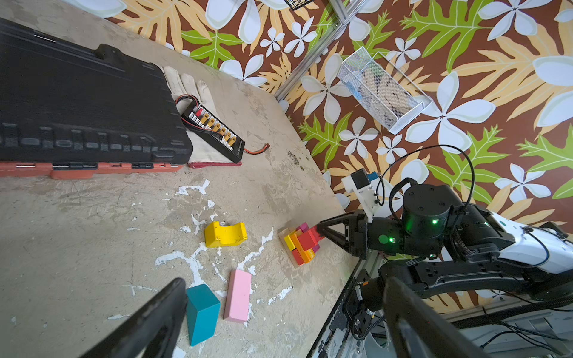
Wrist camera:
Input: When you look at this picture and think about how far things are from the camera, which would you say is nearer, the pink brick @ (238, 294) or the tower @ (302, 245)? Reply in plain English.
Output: The pink brick, by the look of it.
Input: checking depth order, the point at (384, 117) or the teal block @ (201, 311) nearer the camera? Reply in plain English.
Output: I'd say the teal block @ (201, 311).
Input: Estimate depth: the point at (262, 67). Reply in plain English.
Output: About 0.792 meters from the camera.
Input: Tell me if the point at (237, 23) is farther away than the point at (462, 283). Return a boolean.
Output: True
